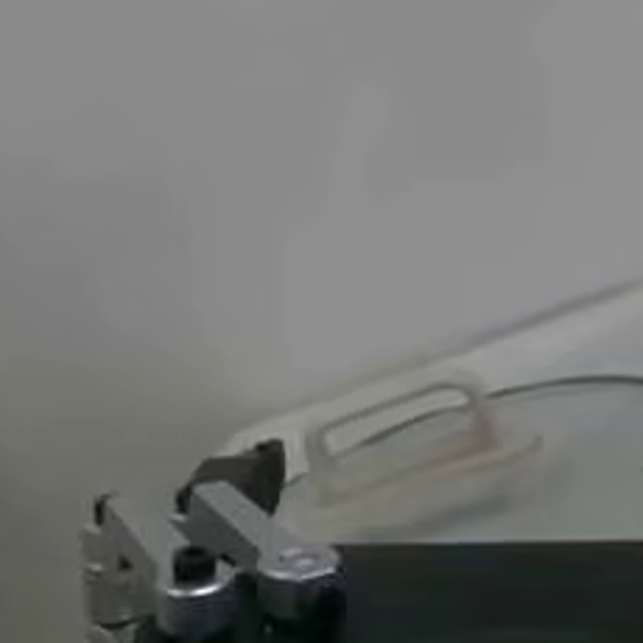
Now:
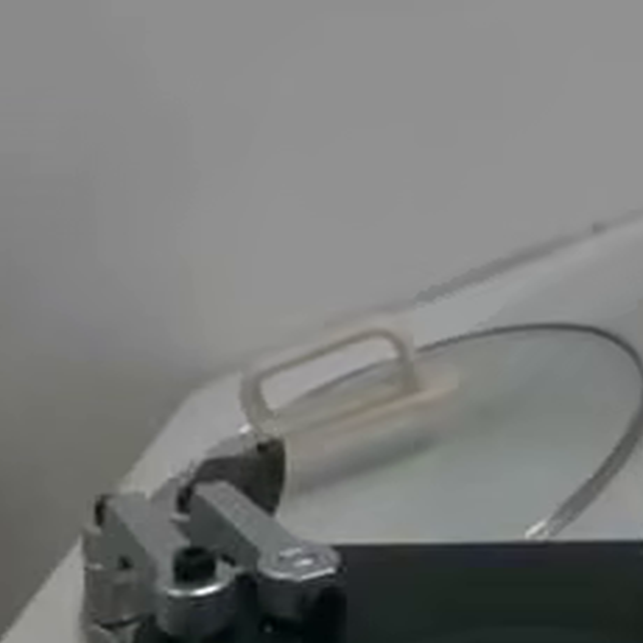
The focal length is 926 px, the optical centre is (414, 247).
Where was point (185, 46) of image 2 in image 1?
[242, 82]
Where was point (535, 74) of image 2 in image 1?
[597, 116]
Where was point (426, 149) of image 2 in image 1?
[483, 191]
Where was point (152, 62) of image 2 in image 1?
[208, 99]
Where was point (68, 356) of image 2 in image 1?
[113, 393]
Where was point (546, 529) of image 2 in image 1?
out of view
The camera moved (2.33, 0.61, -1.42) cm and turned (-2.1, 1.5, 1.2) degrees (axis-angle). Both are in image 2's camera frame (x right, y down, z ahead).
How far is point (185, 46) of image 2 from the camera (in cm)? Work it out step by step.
Match in image 1: (242, 82)
Lens distortion: small
Corrected for the turn = (242, 82) rotated by (2.1, -1.5, -1.2) degrees = (212, 50)
Shift in x = 212 - 185 = 27 px
Pixels from centre = 212 - 414 = -202 px
Depth = (focal length * move right - pixels from centre * move ahead) / shift = (926 * 2.33 - (-202) * (-1.42)) / 27 = (2157.58 - 286.84) / 27 = 1870.74 / 27 = 69.3 cm
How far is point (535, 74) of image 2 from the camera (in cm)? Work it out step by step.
Match in image 1: (597, 116)
Lens distortion: small
Corrected for the turn = (597, 116) rotated by (2.1, -1.5, -1.2) degrees = (570, 78)
Shift in x = 570 - 535 = 35 px
Pixels from centre = 570 - 414 = 156 px
Depth = (focal length * move right - pixels from centre * move ahead) / shift = (926 * 2.33 - 156 * (-1.42)) / 35 = (2157.58 - (-221.52)) / 35 = 2379.1 / 35 = 68.0 cm
